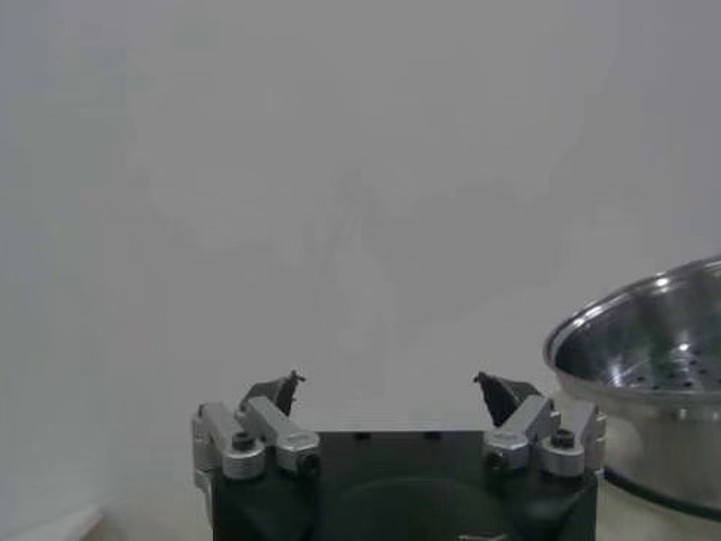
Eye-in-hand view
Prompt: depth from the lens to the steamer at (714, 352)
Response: The steamer at (714, 352) sits about 42.0 cm away.

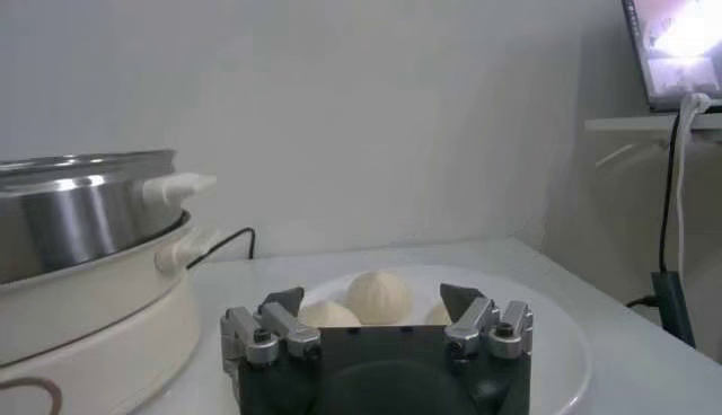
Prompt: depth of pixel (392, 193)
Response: Pixel (392, 193) sits about 68.8 cm away.

